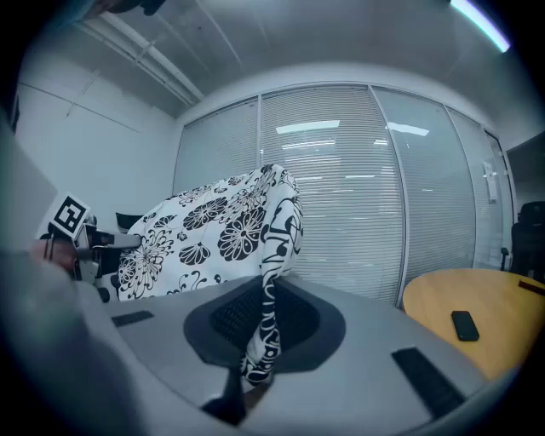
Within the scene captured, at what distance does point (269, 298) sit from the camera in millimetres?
90

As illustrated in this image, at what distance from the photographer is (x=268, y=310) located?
8.8 cm

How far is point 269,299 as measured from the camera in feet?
0.30
